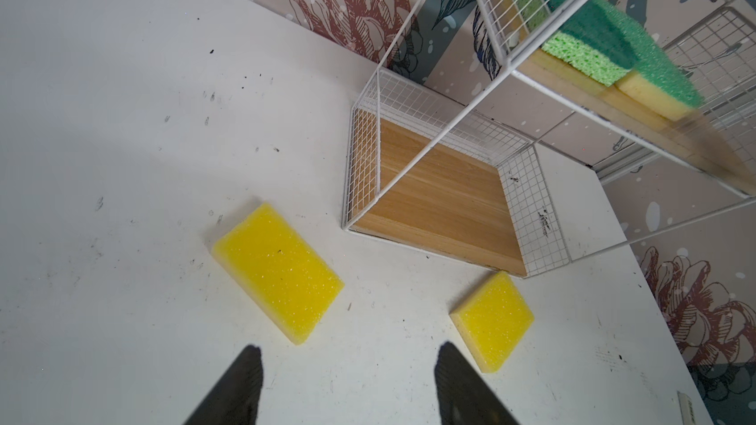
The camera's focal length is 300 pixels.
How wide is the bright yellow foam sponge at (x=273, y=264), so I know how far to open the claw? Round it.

7 cm.

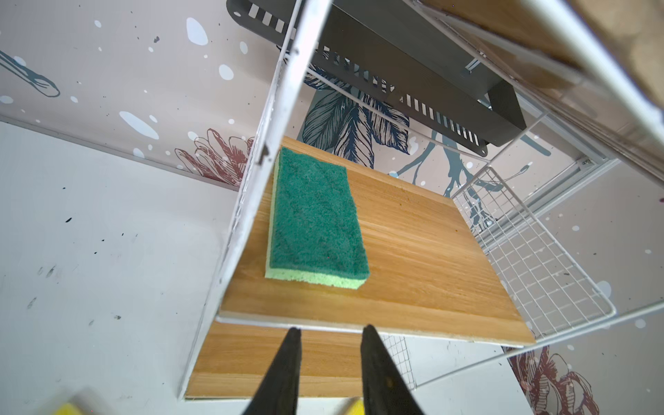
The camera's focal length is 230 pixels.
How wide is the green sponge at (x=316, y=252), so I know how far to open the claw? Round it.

7 cm.

